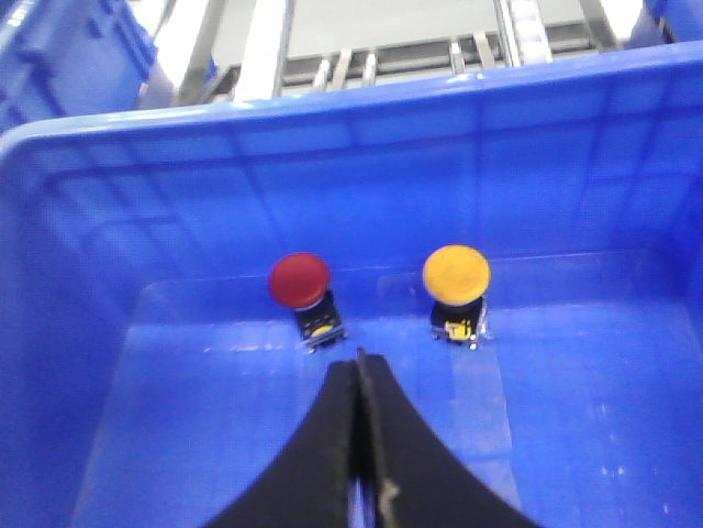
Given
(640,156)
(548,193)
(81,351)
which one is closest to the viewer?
(640,156)

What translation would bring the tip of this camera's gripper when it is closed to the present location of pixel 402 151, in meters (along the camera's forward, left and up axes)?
(0.194, -0.028, 0.089)

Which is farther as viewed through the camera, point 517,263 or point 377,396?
point 517,263

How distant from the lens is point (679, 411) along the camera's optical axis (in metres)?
0.323

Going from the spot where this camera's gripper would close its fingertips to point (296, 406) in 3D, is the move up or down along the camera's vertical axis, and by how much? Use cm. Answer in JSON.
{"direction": "down", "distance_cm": 7.3}

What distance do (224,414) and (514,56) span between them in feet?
1.369

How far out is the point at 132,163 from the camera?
328 mm

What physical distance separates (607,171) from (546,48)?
0.257 meters

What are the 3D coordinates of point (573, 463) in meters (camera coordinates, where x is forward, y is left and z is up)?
(0.317, -0.131, -0.123)

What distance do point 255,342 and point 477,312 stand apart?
16.1 cm

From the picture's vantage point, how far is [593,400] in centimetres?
33.5

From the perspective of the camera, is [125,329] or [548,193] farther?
[125,329]

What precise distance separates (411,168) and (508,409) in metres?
0.162

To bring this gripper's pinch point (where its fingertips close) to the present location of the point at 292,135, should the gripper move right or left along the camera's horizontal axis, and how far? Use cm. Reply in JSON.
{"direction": "left", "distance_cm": 3.4}

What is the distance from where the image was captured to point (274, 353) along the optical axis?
0.388 metres

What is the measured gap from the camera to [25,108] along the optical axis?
1.351 feet

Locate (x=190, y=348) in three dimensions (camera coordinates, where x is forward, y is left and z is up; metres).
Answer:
(0.401, 0.116, -0.071)

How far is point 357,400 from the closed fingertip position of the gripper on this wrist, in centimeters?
2.3

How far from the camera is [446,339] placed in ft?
1.200

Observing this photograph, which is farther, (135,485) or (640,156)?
(135,485)

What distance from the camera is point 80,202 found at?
359 millimetres

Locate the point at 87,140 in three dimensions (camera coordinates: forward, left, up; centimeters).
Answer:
(31.4, 15.0, 6.4)

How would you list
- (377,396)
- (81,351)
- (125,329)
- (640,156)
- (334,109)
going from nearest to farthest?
(377,396), (334,109), (640,156), (81,351), (125,329)

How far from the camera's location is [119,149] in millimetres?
319

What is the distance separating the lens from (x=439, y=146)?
12.09 inches

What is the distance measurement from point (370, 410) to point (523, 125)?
0.796 feet
